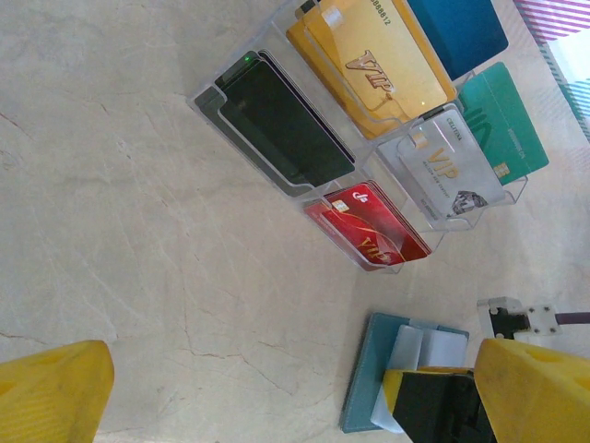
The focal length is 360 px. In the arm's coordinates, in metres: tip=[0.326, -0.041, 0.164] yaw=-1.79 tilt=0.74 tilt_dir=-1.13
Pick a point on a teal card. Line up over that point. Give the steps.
Teal card: at (496, 117)
Where the gripper would land: (145, 279)
Gap right in the image ≈ 0.186 m
Gap up in the image ≈ 0.097 m
Image right, in the arm's axes = (cos(yaw), sin(yaw)) = (cos(-1.79), sin(-1.79)) = (-0.217, -0.976)
Image up, in the arm's axes = (-sin(yaw), cos(yaw)) = (0.976, -0.217)
Move = gap right * image right + gap up * image up = 0.186 * (-0.217, -0.976) + 0.097 * (0.976, -0.217) = (0.054, -0.203) m
Goal = tip + move = (0.326, -0.041) + (0.054, -0.203) = (0.380, -0.244) m
Distance to move = sqrt(0.054^2 + (-0.203)^2) = 0.210 m
Lined up to begin with (within 0.02 m)? 0.210 >= 0.02, so no
